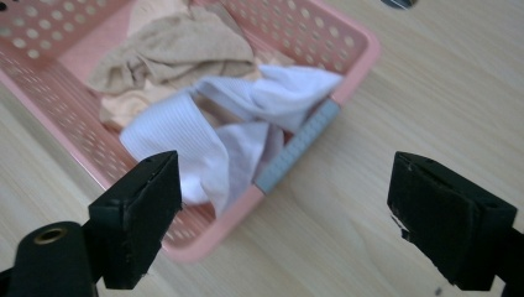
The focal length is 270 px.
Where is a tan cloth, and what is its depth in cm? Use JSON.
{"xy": [185, 46], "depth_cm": 26.8}
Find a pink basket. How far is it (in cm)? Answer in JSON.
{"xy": [58, 34], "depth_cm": 28.4}
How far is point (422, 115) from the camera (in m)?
0.27
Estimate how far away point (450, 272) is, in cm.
6.7
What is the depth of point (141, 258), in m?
0.07
